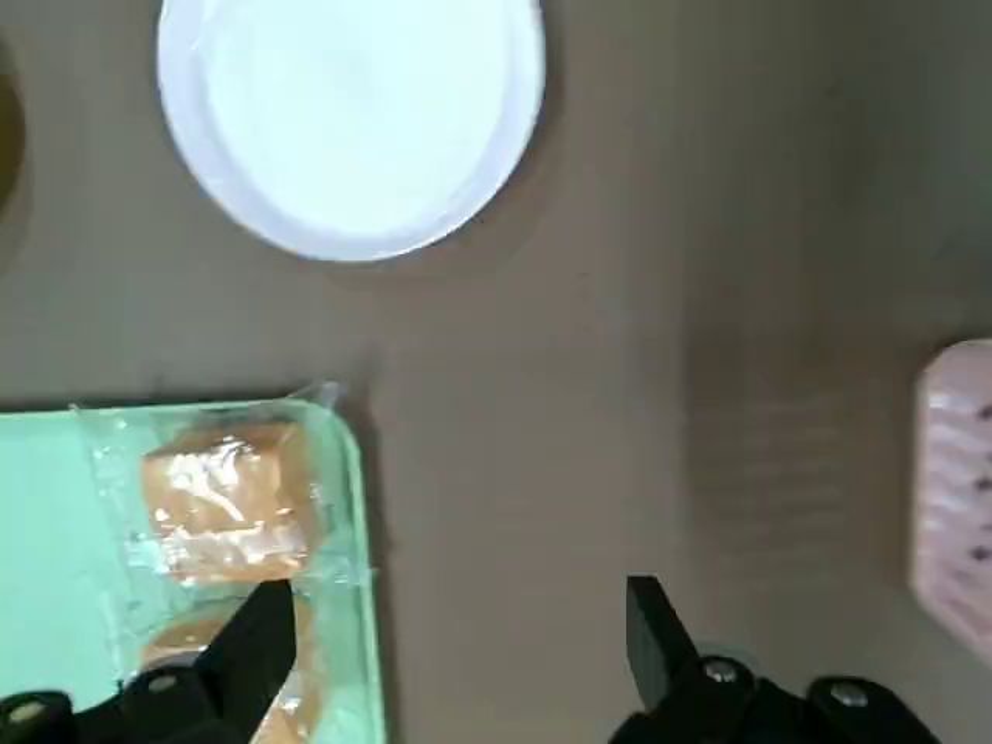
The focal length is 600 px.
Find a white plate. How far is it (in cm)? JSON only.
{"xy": [349, 127], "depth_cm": 30.3}
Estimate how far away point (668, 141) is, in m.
0.305
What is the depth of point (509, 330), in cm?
31.9
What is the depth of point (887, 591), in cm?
33.3
